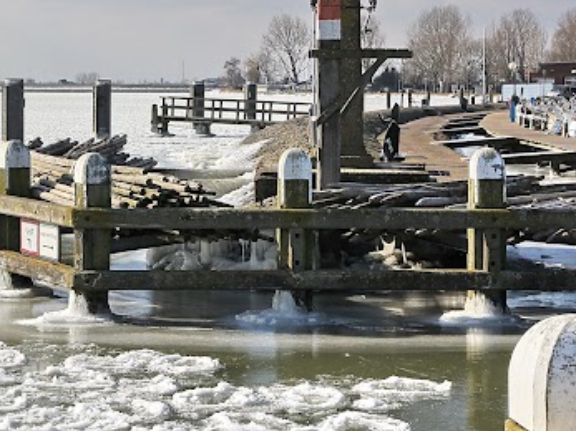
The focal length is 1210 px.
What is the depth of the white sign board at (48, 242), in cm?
1157.8
